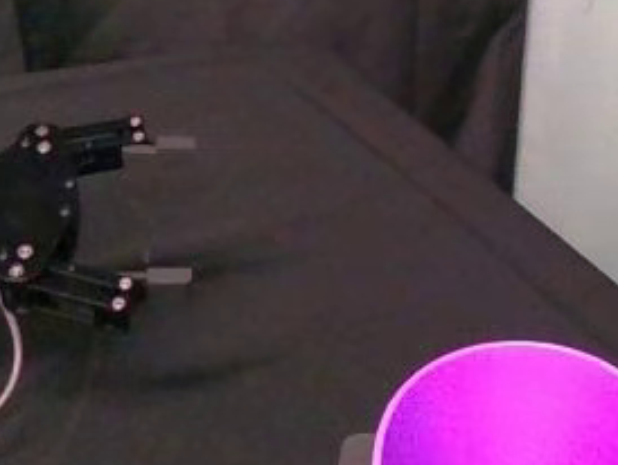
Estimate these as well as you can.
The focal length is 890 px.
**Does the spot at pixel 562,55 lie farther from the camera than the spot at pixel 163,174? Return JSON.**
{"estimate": true}

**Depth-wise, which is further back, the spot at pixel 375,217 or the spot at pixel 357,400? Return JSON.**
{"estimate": "spot at pixel 375,217"}

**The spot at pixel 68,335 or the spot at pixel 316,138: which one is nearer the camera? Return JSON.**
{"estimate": "spot at pixel 68,335"}

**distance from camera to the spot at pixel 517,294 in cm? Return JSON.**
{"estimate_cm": 53.6}

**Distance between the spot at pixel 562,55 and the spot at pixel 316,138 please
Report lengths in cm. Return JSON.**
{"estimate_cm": 41.1}

